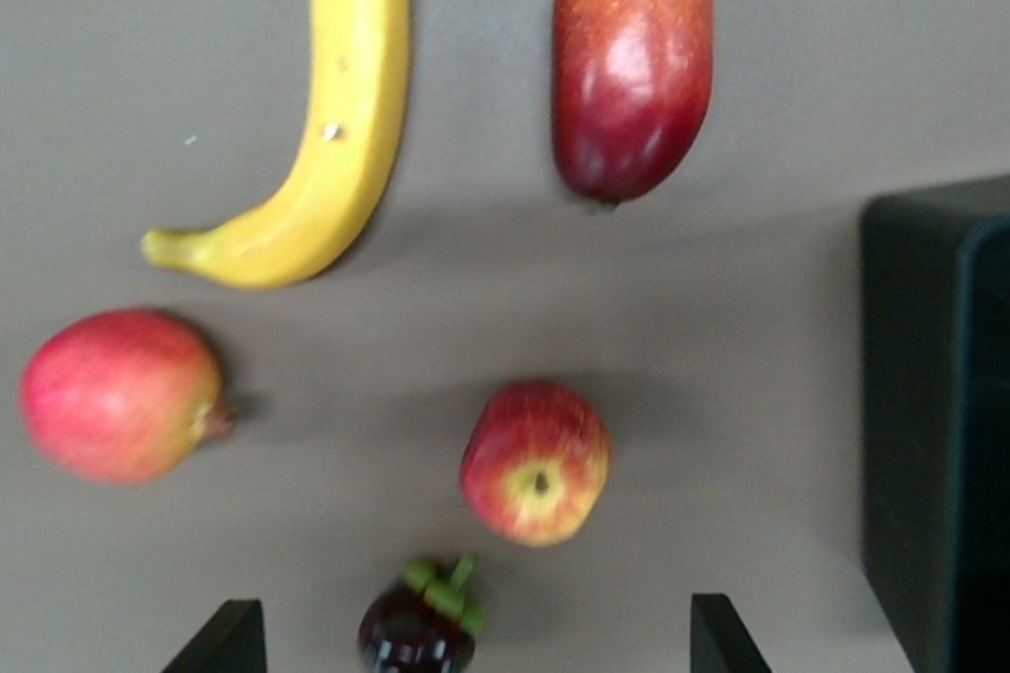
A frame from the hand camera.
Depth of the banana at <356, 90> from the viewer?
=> About 28.7 centimetres
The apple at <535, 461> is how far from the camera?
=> About 31.6 centimetres
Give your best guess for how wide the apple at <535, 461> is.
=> About 6.4 centimetres
